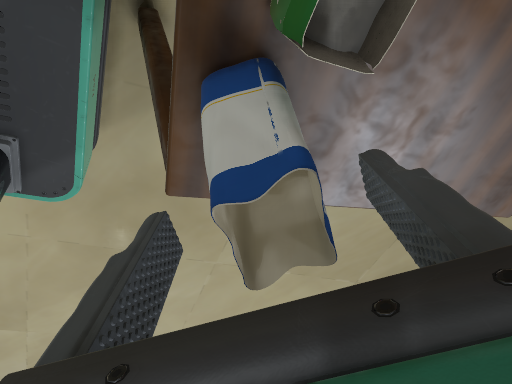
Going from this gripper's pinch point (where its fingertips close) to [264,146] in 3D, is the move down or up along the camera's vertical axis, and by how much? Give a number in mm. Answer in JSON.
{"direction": "up", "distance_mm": 32}

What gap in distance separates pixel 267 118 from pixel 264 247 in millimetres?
97

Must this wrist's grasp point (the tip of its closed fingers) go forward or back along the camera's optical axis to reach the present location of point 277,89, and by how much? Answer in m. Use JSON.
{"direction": "forward", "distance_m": 0.072}

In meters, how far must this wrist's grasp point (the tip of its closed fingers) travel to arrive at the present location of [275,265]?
0.09

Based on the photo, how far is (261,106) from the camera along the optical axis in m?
0.24

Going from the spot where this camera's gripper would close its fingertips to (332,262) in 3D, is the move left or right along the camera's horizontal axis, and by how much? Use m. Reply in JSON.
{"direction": "right", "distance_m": 0.045}

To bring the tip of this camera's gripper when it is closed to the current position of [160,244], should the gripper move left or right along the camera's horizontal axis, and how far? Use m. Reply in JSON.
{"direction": "left", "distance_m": 0.047}

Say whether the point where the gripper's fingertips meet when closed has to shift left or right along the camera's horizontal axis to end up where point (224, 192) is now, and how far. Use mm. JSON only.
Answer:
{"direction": "left", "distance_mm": 22}

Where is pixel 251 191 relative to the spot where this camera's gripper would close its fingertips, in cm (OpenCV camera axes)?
(-0.8, -0.6, 1.3)

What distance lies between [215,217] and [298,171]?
122mm

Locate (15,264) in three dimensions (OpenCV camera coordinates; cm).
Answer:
(-80.9, 24.4, 127.3)

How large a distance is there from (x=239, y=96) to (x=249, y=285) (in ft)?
0.42

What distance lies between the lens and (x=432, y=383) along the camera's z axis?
49 millimetres

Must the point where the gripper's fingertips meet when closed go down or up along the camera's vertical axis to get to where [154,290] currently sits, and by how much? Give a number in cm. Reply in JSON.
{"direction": "down", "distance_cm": 3.3}

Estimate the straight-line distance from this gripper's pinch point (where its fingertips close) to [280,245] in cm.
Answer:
9.5

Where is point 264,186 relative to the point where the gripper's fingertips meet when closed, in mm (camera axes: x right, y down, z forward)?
(-1, -9, 11)

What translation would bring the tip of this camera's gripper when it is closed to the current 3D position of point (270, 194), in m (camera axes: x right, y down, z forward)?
(0.007, -0.004, 0.130)

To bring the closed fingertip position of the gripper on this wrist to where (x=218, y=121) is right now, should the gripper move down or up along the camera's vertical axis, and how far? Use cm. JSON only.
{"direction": "up", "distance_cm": 5.2}

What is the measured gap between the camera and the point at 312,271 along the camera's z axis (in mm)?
1509

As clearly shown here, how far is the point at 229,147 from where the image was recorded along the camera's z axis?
22.5cm
